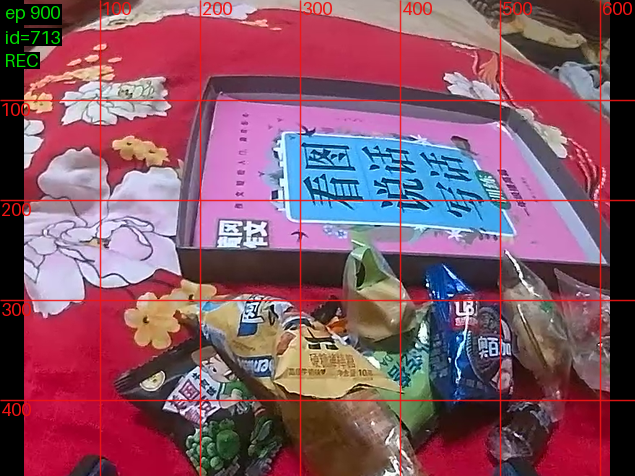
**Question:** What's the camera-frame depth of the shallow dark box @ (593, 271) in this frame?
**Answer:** 25.8 centimeters

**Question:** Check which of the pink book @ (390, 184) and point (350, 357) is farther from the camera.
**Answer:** the pink book @ (390, 184)

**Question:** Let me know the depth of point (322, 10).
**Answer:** 75.6 centimeters

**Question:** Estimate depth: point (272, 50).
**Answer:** 52.0 centimeters

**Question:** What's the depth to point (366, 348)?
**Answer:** 20.6 centimeters

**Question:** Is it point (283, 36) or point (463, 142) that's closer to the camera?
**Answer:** point (463, 142)

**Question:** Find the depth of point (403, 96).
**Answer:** 41.2 centimeters

